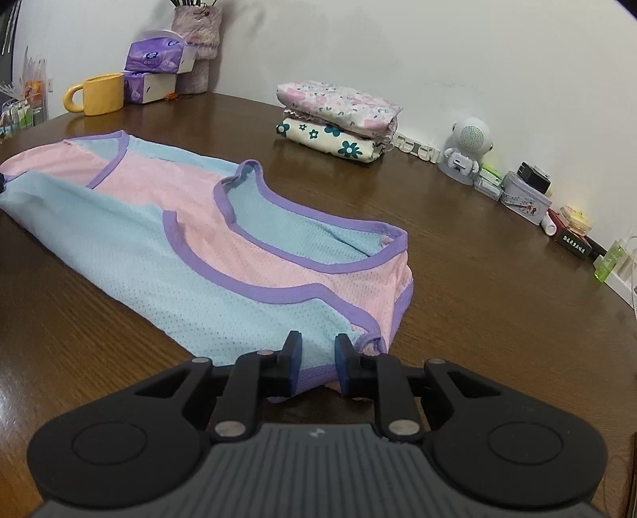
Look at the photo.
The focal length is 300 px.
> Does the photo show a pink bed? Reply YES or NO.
NO.
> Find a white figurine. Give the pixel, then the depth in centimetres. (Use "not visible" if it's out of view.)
column 468, row 152, 49 cm
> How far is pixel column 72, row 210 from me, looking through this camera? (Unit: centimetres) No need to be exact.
Roughly 20 cm.
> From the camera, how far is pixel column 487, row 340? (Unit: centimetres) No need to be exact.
Roughly 22 cm.
